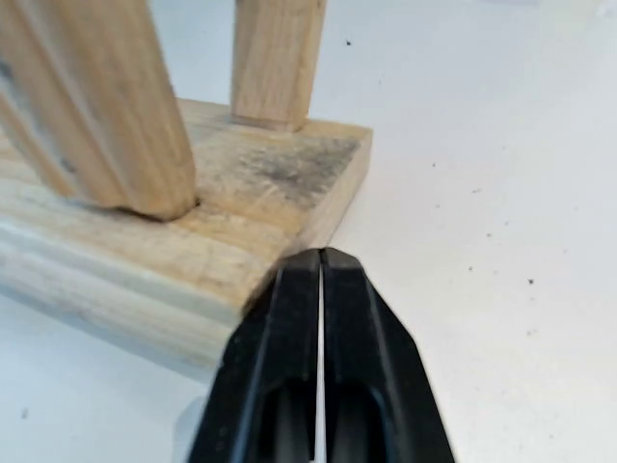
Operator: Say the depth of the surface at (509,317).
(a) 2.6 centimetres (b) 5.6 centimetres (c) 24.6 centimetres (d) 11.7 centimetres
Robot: d
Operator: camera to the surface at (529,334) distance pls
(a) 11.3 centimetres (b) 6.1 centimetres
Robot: a
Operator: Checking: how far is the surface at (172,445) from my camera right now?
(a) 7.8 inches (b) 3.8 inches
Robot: b
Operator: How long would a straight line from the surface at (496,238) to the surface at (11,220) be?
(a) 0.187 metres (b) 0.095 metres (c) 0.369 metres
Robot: a
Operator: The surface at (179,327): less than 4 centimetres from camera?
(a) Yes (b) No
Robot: b
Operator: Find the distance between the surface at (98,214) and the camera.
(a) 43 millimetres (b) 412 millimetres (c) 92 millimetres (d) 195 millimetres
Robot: c
